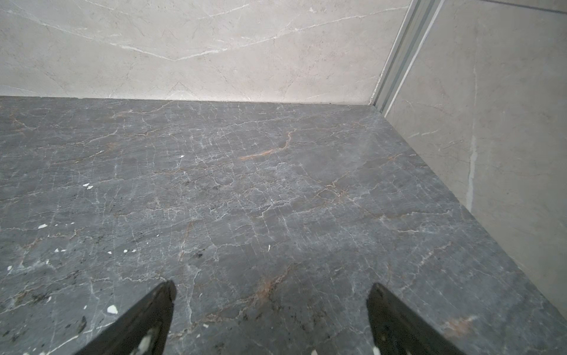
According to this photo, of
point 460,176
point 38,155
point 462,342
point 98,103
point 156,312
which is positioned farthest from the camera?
point 98,103

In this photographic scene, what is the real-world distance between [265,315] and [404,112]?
1.389ft

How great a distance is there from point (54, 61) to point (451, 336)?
2.189ft

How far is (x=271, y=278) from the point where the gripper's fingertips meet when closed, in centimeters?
9.7

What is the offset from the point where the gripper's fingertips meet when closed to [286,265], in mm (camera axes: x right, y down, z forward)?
(13, 31, 98)

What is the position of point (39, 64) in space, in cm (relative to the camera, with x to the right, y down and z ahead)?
(-43.0, -19.3, 36.3)

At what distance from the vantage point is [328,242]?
21.2cm

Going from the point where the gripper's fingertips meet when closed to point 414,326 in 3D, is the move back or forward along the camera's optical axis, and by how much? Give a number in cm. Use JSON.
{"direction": "back", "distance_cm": 3.0}

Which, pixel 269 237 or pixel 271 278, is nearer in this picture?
pixel 271 278

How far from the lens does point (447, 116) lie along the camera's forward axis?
325 mm

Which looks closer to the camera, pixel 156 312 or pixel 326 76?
pixel 156 312

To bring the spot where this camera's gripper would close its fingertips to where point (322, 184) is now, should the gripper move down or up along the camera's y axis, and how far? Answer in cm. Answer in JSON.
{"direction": "up", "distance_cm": 4.0}

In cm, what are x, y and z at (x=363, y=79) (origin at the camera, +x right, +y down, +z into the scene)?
(19.9, -20.0, 44.0)

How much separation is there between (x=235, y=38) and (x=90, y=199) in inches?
13.19

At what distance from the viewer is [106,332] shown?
0.064m

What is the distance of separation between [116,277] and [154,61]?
14.43 inches

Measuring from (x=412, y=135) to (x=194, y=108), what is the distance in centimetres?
42.1

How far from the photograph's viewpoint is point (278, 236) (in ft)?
0.697

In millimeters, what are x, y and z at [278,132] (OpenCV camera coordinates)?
(9, -72, 349)

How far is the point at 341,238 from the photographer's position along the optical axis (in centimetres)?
21.6

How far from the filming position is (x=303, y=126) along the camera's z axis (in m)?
0.368

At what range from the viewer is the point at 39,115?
0.326 meters

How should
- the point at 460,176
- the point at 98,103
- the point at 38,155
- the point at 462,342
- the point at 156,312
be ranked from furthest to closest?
the point at 98,103
the point at 460,176
the point at 38,155
the point at 462,342
the point at 156,312

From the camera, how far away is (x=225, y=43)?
0.377m

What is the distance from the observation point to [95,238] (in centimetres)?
19.6

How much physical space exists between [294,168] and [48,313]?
267mm

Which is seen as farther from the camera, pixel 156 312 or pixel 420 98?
pixel 420 98
